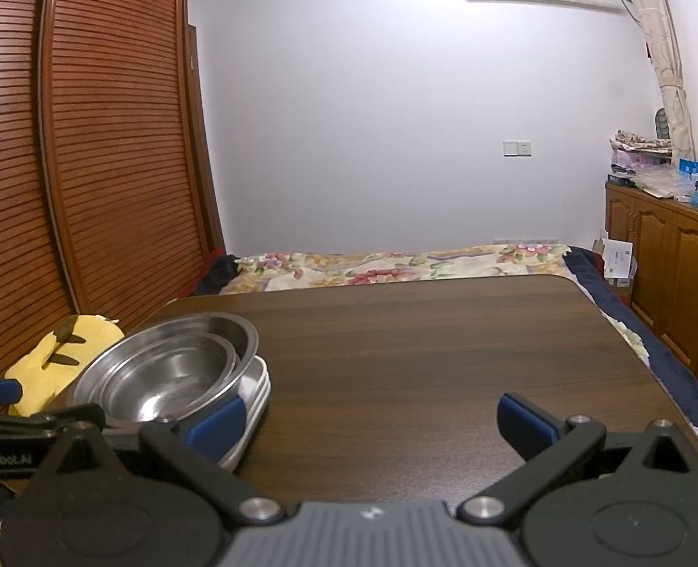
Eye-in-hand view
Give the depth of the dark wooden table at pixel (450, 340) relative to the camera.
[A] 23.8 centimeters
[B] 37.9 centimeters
[B]
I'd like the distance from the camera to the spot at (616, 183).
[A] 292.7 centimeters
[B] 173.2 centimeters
[B]
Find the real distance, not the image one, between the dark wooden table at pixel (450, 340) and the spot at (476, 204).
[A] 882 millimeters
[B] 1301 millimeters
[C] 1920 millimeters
[C]
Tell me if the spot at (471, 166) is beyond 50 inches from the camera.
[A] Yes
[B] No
[A]
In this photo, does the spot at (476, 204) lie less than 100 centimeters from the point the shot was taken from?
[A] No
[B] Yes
[A]
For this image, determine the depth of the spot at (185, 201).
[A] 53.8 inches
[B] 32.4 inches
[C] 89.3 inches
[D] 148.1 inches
[A]
